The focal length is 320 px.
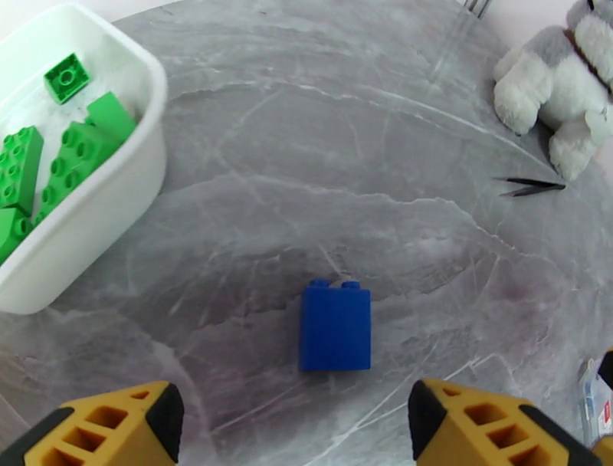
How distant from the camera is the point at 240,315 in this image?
0.501 feet

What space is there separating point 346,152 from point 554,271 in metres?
0.194

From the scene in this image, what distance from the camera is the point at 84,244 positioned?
0.402ft

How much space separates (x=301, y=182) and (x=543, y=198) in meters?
0.221

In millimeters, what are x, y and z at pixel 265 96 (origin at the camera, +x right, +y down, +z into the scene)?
(-22, -99, 207)

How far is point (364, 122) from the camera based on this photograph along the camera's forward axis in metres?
0.210

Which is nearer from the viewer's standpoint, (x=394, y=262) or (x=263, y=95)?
(x=394, y=262)

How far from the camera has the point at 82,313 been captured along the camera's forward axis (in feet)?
0.454

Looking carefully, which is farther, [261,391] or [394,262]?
[394,262]

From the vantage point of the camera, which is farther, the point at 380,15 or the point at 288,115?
the point at 380,15

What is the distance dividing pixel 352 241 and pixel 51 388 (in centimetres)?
19.1

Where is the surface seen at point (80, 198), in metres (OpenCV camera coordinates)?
(-0.078, -0.015, 0.095)

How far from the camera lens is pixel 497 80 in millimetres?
261

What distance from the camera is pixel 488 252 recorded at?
18.7cm

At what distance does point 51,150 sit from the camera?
6.57 inches

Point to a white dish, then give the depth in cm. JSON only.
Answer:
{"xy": [116, 207], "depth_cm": 12.7}

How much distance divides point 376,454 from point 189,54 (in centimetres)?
30.2

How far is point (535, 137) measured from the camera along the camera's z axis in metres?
0.252
